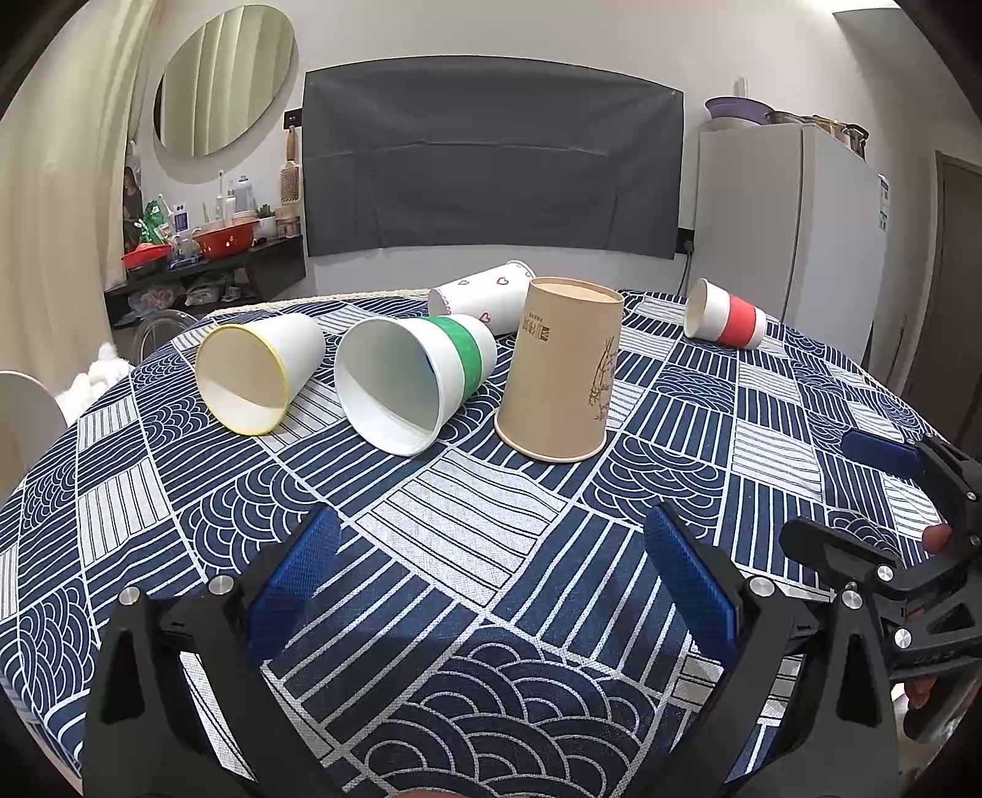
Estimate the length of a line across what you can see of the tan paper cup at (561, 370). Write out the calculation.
Physical size ≈ 5.3 cm
Endpoints: (512, 363), (613, 378)
Size in pixels = √((613 - 512)² + (378 - 363)²) = 102 px
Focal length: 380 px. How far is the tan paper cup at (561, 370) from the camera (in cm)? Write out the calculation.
Depth = focal length × physical size / size in pixels = 380 × 5.3 / 102 = 19.7 cm
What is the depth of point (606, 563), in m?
0.141
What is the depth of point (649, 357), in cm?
33.7
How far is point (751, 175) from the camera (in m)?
0.700
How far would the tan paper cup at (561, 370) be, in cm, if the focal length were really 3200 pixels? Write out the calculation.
Depth = focal length × physical size / size in pixels = 3200 × 5.3 / 102 = 166.3 cm
